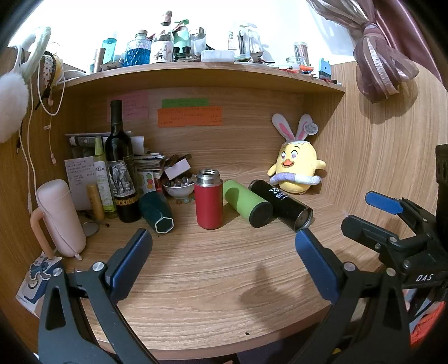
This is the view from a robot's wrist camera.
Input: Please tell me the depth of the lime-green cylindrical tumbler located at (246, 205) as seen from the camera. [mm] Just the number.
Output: 384
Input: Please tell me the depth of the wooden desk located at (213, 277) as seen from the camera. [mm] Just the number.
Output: 252
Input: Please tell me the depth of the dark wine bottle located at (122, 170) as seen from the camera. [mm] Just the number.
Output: 335
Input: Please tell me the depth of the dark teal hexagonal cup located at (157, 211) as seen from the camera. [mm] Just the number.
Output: 345
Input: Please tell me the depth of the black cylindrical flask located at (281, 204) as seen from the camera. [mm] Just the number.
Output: 384
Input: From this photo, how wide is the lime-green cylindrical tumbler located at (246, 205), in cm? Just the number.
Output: 6.1
